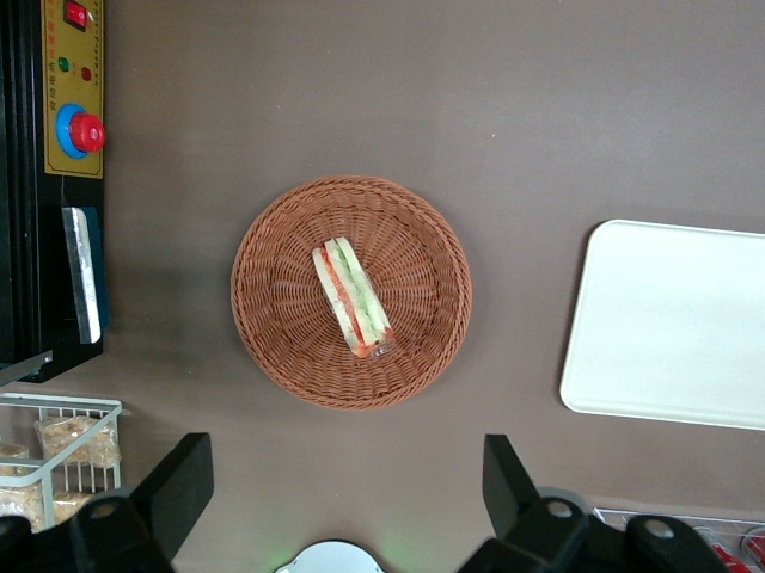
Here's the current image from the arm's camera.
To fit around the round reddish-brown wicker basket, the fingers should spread 29.1 cm.
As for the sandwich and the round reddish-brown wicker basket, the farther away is the round reddish-brown wicker basket.
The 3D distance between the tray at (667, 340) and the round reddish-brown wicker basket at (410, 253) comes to 36.6 cm.
